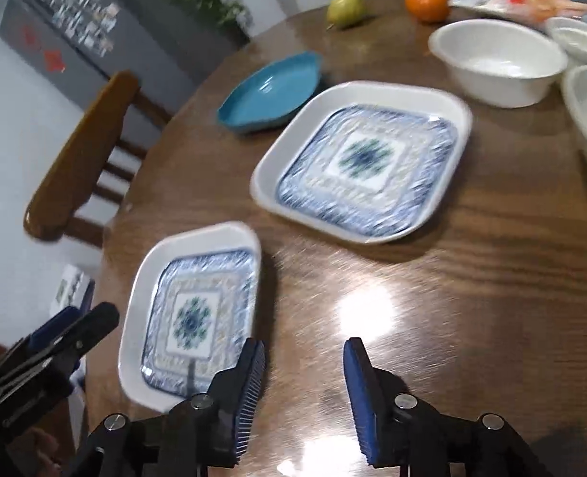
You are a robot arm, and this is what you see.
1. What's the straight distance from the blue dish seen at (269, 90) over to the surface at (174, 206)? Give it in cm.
18.8 cm or so.
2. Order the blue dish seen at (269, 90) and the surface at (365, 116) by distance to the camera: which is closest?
Should be the surface at (365, 116).
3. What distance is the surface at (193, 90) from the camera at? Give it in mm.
1091 mm from the camera.
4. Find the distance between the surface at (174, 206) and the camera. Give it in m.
Somewhere near 0.325 m.
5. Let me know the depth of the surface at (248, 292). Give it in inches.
Roughly 8.5 in.
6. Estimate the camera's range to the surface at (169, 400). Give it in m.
0.199 m from the camera.
